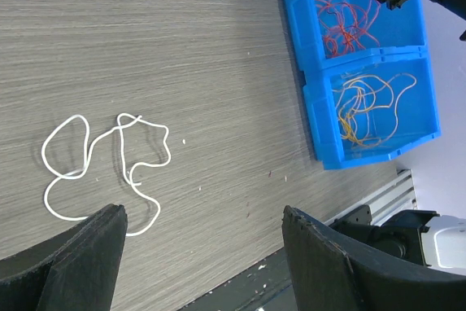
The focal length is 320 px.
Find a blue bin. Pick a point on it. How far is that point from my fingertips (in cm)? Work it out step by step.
Where the fingertips would meet: at (203, 212), depth ≈ 14.9 cm
Blue bin: at (418, 123), depth ≈ 58.1 cm
Forward = object depth - fingertip depth = 58.1 - 14.9 = 43.2 cm
Right of the fingertips ≈ 38.6 cm
Down from the fingertips ≈ -11.0 cm
Total distance = sqrt(forward^2 + right^2 + down^2) = sqrt(43.2^2 + 38.6^2 + (-11.0)^2) = 59.0 cm
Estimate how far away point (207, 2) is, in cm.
41.9
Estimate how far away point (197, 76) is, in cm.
40.4
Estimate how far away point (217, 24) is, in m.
0.427
